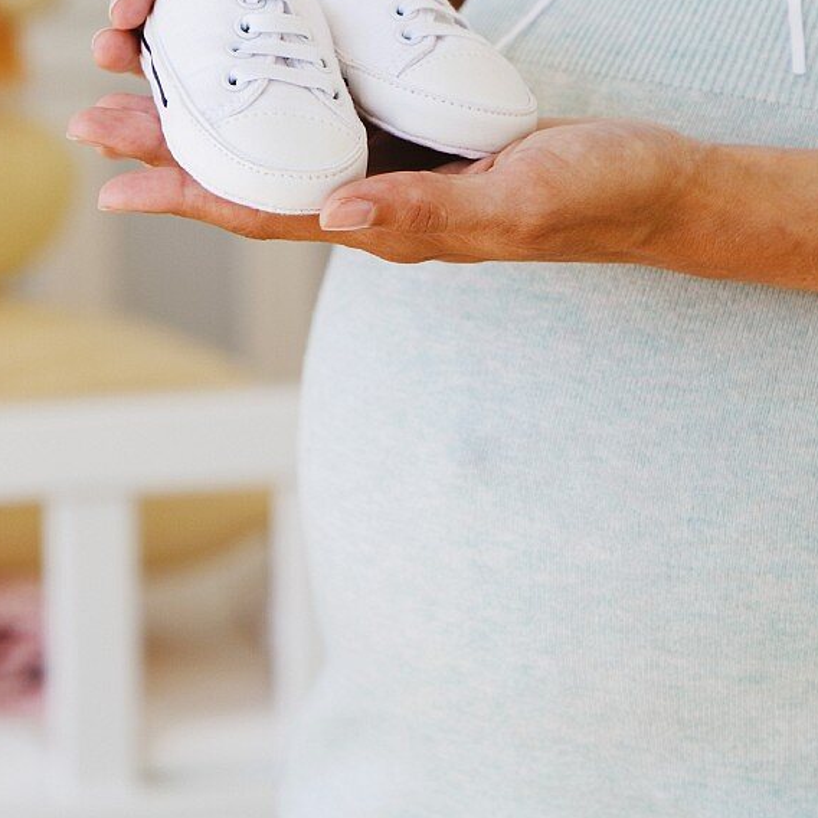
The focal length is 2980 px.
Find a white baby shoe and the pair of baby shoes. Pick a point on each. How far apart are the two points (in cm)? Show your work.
White baby shoe: pixel (248, 75), depth ≈ 89.3 cm
Pair of baby shoes: pixel (311, 62), depth ≈ 91.1 cm
Gap in the image plane ≈ 1.9 cm
Depth gap = 91.1 - 89.3 = 1.8 cm
Straight-line distance = √(gap in the image plane² + depth gap²) = √(1.9² + 1.8²) = 2.6 cm
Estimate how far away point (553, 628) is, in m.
0.908
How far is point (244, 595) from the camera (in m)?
1.583
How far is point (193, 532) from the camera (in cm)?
152.7
